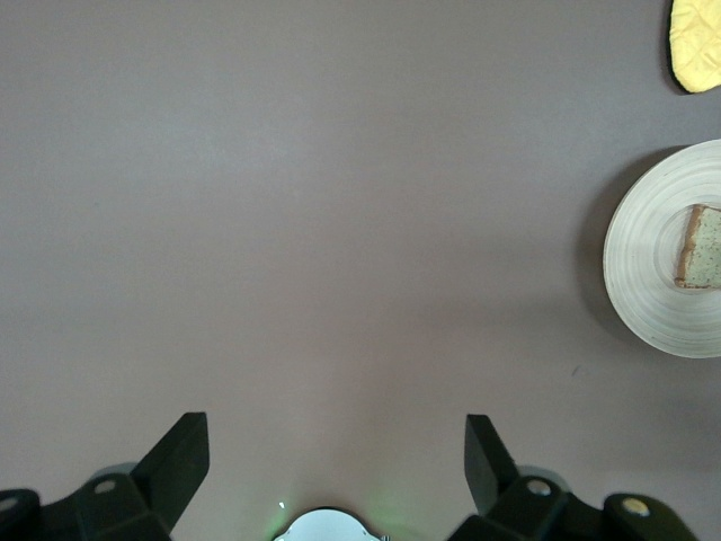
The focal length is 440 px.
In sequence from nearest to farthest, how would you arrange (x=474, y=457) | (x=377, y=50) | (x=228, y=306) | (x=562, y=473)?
(x=474, y=457) → (x=377, y=50) → (x=228, y=306) → (x=562, y=473)

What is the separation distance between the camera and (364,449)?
27.38 inches

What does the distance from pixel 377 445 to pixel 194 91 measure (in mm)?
589

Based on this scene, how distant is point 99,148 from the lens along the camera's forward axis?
60.9 centimetres

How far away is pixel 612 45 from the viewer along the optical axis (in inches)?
22.61

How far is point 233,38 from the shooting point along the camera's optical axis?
22.75 inches

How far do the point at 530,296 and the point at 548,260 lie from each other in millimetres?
58

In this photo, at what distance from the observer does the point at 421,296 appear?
2.116 feet

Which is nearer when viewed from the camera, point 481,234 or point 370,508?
point 481,234

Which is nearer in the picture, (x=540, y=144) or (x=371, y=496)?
(x=540, y=144)

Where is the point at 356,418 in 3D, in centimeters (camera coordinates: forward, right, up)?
(68.5, -1.2, -22.5)

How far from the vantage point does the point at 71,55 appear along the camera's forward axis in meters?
0.585

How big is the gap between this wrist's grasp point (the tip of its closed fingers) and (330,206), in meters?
0.484

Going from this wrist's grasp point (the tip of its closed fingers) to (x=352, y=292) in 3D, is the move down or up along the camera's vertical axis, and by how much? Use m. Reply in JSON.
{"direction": "up", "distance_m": 0.037}

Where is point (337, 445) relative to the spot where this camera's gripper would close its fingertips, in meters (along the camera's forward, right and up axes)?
(0.531, -0.032, -0.210)

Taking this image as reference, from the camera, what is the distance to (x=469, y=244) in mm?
629

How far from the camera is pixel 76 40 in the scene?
0.581m

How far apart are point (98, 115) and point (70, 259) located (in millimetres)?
213

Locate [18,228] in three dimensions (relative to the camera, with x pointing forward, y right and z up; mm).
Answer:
(632, -505, 69)

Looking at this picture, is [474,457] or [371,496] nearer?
[474,457]

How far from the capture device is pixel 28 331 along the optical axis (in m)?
0.663

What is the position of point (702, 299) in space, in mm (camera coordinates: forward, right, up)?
(625, 489, -34)

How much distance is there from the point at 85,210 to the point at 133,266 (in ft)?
0.340

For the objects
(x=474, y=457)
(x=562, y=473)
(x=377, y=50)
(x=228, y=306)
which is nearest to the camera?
(x=474, y=457)

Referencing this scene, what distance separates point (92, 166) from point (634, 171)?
0.764 meters

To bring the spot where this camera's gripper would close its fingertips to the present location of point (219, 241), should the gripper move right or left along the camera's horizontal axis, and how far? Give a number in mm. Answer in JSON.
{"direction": "left", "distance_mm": 200}

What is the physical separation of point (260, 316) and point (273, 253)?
0.098m
